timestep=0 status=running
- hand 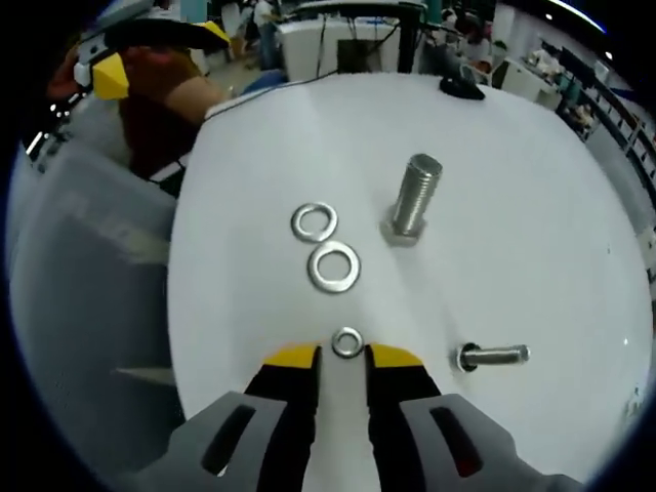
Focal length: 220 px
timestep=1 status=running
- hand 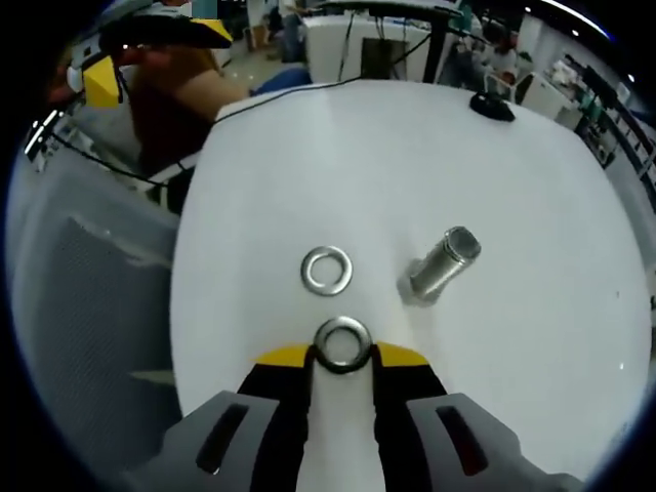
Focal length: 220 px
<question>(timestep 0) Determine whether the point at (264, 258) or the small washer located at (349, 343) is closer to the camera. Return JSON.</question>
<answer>{"answer": "small washer located at (349, 343)"}</answer>
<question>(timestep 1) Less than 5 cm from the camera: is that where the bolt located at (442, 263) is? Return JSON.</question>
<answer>{"answer": false}</answer>
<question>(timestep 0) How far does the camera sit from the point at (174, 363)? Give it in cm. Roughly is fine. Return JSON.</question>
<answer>{"answer_cm": 12}</answer>
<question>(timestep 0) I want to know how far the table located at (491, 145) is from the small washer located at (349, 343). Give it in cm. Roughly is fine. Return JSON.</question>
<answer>{"answer_cm": 30}</answer>
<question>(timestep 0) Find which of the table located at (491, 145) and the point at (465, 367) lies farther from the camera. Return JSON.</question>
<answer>{"answer": "table located at (491, 145)"}</answer>
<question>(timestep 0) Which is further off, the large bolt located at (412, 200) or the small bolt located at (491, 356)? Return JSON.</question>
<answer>{"answer": "large bolt"}</answer>
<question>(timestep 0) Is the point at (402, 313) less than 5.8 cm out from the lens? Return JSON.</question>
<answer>{"answer": false}</answer>
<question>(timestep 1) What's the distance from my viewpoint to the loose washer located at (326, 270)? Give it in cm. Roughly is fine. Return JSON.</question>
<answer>{"answer_cm": 15}</answer>
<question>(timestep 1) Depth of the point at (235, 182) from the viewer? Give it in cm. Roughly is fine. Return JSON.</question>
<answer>{"answer_cm": 19}</answer>
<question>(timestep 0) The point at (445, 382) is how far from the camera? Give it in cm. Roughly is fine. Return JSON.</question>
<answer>{"answer_cm": 11}</answer>
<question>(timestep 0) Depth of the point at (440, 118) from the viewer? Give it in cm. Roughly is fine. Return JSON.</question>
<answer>{"answer_cm": 23}</answer>
